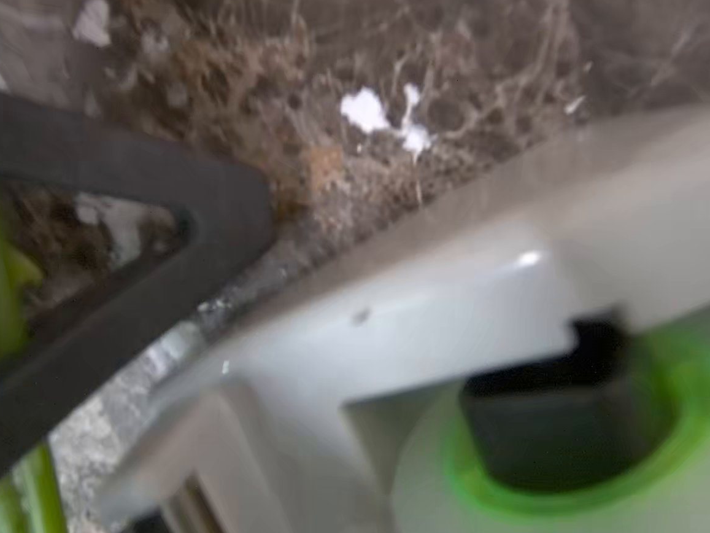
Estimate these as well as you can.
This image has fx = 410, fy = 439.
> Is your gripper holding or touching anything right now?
It's not clear from this blurry view whether the gripper is holding or touching anything.
> How far do you reckon the point at <649, 24> is from the point @ <616, 524> (centimetres)? Round it. Leave out the unit.
9
> From this vantage point, how far off is the point @ <616, 524> (centimetres)? Round it. Leave out the unit.
5
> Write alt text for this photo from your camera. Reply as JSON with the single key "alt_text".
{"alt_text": "Blurry close-up of a white plastic object with a green ring around a black part, beside a dark angular piece on a brown marbled surface."}
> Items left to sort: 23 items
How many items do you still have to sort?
23 items
> What is the direct line distance between the point at <170, 340> and the point at <327, 209> (centimetres)? Round it. Leave out the unit.
5
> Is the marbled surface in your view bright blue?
No, it's mostly brown.
